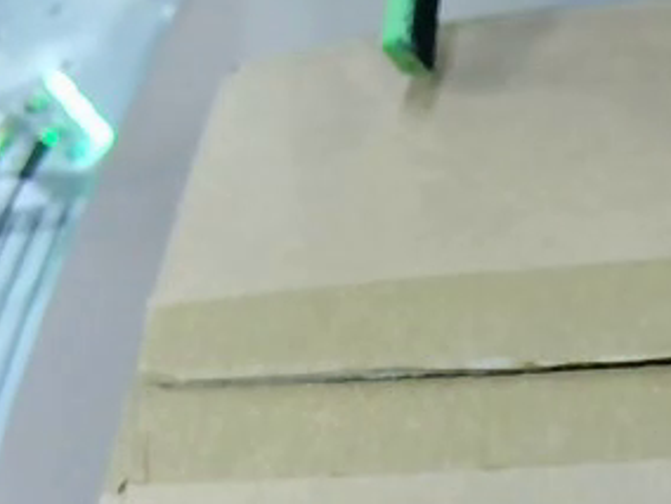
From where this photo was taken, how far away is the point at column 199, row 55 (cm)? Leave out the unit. 48.4
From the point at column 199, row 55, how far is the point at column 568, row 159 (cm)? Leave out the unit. 32.9
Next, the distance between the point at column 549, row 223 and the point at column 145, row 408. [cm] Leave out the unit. 10.0
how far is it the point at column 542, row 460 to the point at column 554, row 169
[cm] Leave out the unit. 7.4
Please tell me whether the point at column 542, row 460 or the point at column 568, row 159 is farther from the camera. point at column 568, row 159
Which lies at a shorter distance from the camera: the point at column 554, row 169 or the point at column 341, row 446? point at column 341, row 446
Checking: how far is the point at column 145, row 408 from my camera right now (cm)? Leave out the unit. 19.3
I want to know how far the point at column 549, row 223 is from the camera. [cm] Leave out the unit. 18.6
